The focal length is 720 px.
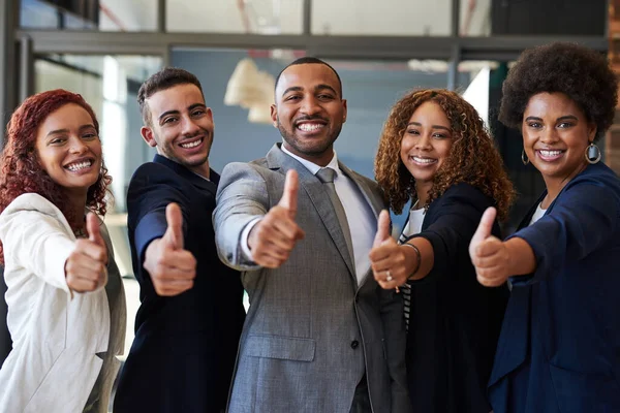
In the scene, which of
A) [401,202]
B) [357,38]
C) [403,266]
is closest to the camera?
[403,266]

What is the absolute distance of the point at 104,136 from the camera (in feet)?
15.0

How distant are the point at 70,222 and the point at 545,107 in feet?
4.70

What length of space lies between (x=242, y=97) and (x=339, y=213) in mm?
2572

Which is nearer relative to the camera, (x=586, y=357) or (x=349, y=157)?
(x=586, y=357)

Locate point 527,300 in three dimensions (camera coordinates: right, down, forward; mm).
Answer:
(609, 265, 2014)

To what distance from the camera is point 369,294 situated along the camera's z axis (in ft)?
6.81

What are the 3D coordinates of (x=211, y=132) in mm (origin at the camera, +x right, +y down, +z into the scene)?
(-327, -245, 2385)

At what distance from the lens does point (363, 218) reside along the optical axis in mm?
2184

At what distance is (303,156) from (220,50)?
248cm

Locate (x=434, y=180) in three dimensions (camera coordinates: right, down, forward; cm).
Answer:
(40, -8, 230)

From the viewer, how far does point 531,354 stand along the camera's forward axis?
6.54 ft

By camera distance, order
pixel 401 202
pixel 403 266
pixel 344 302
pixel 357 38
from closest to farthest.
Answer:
pixel 403 266 < pixel 344 302 < pixel 401 202 < pixel 357 38

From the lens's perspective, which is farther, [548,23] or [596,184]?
[548,23]

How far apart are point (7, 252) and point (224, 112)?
2.70 meters

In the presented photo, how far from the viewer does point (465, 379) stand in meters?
2.14

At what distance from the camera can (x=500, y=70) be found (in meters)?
4.42

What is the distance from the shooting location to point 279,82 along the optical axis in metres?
2.24

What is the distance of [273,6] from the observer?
447cm

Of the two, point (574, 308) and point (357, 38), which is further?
point (357, 38)

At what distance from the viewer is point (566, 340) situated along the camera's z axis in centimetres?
193

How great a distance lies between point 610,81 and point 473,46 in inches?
91.4

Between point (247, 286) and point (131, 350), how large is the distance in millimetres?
434
